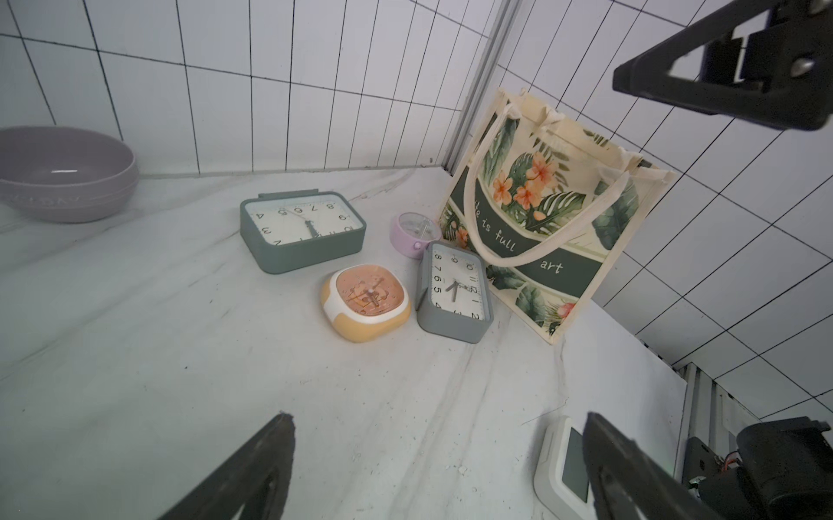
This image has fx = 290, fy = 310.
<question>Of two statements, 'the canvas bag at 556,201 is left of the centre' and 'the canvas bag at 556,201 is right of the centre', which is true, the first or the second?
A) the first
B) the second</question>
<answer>B</answer>
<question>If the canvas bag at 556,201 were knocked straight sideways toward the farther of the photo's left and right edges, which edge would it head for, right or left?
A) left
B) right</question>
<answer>A</answer>
